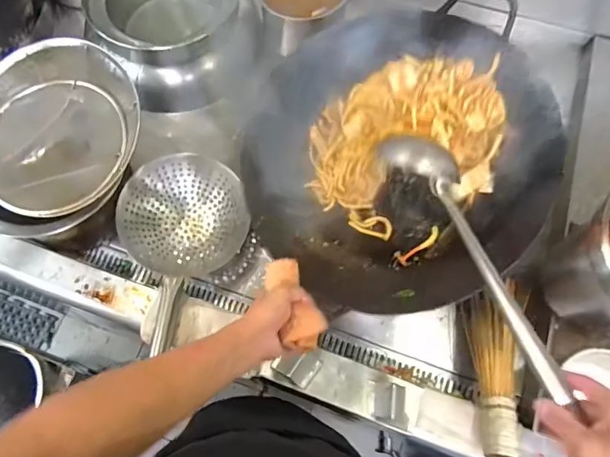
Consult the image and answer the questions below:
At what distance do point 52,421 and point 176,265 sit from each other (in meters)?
0.48

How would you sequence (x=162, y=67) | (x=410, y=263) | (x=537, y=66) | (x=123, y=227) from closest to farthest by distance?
1. (x=410, y=263)
2. (x=123, y=227)
3. (x=162, y=67)
4. (x=537, y=66)

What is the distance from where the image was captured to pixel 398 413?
704mm

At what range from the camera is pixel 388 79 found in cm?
72.1

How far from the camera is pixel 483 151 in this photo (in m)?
0.71

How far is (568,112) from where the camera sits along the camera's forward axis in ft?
3.26

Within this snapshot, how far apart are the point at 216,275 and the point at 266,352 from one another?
12.59 inches

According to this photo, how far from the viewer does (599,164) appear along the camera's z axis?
901 millimetres

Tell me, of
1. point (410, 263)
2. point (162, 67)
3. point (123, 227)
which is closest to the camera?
point (410, 263)

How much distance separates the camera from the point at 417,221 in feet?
2.36

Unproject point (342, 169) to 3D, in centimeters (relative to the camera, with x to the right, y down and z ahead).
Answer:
(5.8, -9.3, 72.9)

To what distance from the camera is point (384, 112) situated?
28.48 inches

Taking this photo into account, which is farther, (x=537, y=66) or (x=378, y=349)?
(x=537, y=66)

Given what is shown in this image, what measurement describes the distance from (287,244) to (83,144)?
1.279ft

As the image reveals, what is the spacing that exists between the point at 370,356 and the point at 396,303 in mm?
179

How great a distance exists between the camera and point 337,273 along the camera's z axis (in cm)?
68.9

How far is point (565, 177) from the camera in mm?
895

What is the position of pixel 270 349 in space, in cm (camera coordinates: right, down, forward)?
(-4.4, 15.0, 54.4)

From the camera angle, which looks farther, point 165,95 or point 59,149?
point 165,95

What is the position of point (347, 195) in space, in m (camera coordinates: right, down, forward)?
(0.066, -0.051, 0.729)

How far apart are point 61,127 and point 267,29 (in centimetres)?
49.2

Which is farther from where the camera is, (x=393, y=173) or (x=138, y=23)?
(x=138, y=23)

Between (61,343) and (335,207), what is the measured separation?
118.4 centimetres
